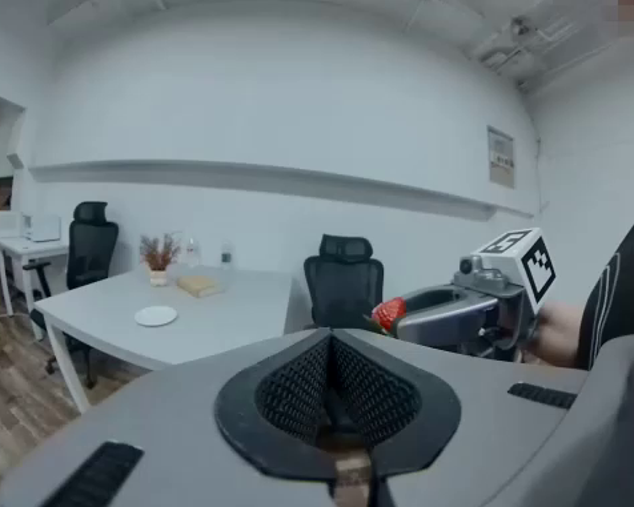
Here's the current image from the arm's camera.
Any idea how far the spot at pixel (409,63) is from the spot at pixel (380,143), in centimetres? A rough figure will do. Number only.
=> 84
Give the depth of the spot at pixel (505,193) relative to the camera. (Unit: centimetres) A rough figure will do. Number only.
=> 137
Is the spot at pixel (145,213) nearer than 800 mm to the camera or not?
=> no
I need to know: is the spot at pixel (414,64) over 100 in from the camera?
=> no
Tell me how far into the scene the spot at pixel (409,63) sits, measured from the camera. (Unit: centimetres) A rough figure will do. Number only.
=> 111
